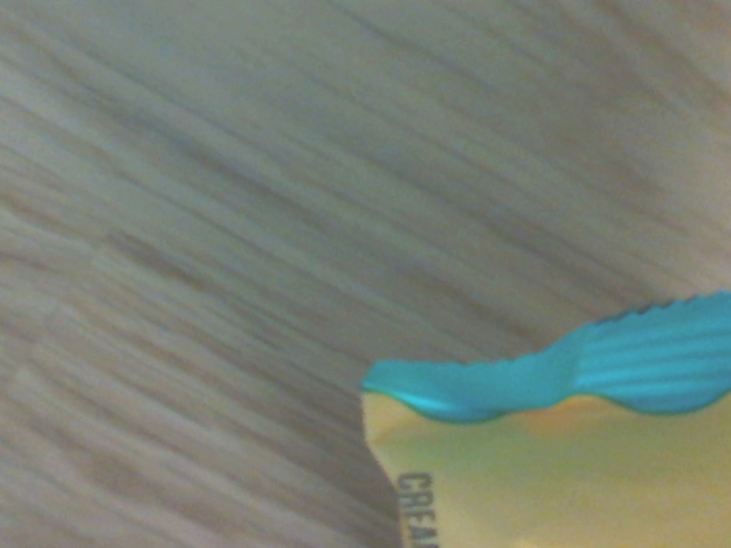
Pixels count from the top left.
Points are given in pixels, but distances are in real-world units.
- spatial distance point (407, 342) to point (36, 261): 1.9 in
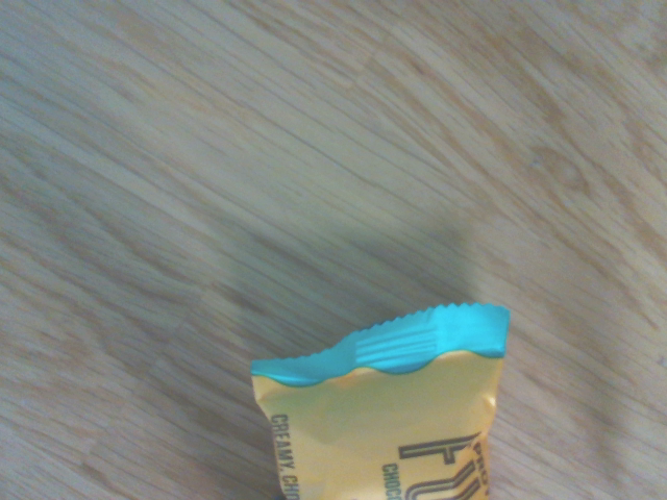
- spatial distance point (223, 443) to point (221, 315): 1.2 in
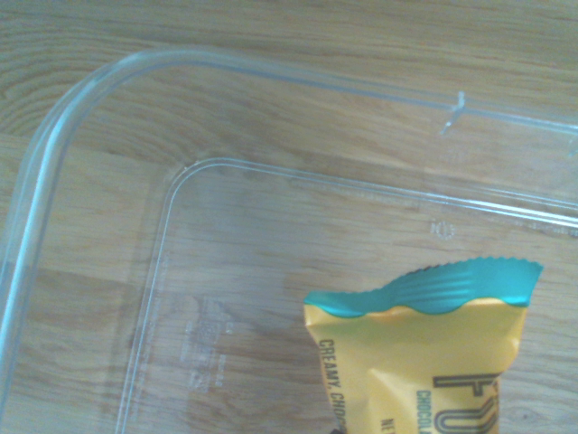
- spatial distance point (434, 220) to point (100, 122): 5.6 in
